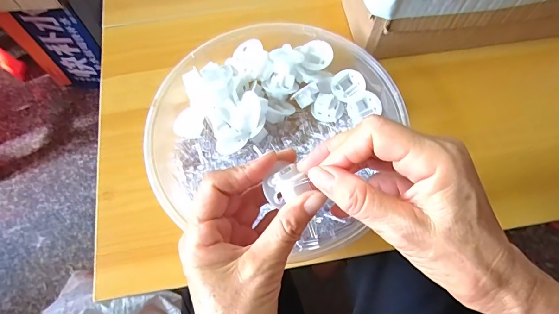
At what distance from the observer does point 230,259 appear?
21.4 cm

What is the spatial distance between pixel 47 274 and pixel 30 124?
0.41m

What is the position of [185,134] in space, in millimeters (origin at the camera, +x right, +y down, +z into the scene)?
(-91, -22, 343)

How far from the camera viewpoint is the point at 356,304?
0.41m

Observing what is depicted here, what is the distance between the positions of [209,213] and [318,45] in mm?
214

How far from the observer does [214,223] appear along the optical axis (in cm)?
21.9

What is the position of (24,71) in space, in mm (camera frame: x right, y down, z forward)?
(-711, -239, 991)

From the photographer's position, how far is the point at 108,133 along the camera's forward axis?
361 millimetres

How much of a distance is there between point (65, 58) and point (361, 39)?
82.1 centimetres

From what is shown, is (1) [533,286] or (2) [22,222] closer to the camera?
(1) [533,286]

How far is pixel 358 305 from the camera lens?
0.41 metres

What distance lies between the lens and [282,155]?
0.24 metres

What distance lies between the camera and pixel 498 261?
0.598ft

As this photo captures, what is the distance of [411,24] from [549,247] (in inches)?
31.41

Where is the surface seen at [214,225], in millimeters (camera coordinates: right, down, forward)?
(-40, 42, 218)

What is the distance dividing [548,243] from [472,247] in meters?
0.87

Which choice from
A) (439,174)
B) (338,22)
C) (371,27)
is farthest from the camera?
(338,22)

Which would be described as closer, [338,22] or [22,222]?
[338,22]

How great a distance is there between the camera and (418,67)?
1.255 feet

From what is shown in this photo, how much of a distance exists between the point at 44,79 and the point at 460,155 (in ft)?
3.76

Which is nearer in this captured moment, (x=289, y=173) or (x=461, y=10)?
(x=289, y=173)

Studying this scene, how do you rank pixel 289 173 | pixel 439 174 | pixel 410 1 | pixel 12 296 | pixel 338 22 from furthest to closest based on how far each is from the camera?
pixel 12 296 → pixel 338 22 → pixel 410 1 → pixel 289 173 → pixel 439 174

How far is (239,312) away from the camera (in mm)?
200
